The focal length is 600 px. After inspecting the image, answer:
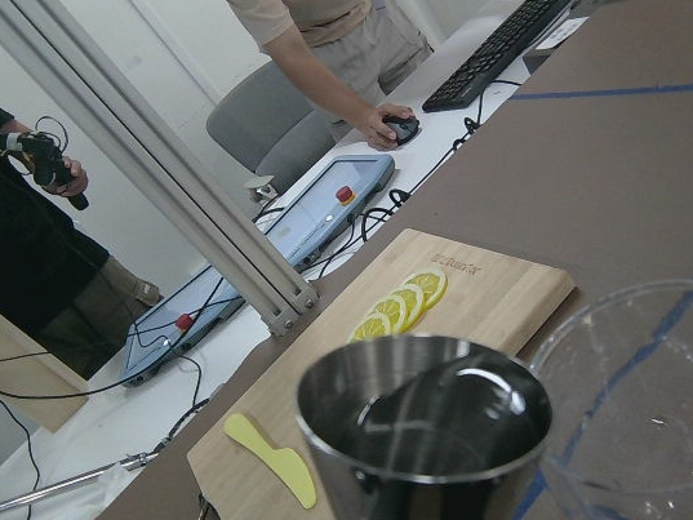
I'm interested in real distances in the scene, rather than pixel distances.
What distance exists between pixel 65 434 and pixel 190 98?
166.5cm

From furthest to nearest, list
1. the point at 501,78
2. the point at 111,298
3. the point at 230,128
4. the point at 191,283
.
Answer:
the point at 230,128 → the point at 111,298 → the point at 191,283 → the point at 501,78

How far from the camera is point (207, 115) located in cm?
252.2

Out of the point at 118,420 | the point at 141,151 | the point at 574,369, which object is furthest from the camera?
the point at 118,420

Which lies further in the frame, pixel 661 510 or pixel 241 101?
pixel 241 101

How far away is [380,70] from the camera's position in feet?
5.54

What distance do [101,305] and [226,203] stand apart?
104.8 centimetres

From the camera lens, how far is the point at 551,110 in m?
0.69

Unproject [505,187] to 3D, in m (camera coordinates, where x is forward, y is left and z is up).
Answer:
(0.629, -0.167, 0.076)

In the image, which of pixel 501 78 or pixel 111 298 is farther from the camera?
pixel 111 298

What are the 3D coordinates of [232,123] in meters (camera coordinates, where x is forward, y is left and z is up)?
(2.209, 0.413, 0.499)

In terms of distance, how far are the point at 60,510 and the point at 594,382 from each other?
3.219 ft

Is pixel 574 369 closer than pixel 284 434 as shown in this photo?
Yes

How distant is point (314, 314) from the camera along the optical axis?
2.176ft

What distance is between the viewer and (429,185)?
744mm

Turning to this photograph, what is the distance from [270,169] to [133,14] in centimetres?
82.6

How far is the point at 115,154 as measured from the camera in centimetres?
57.0

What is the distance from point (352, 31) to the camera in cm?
161.2

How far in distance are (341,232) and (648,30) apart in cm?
54.4

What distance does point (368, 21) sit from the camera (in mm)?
1630

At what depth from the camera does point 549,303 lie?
45.0 centimetres

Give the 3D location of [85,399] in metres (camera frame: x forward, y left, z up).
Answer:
(1.203, 0.516, -0.276)

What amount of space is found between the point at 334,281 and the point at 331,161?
605 millimetres
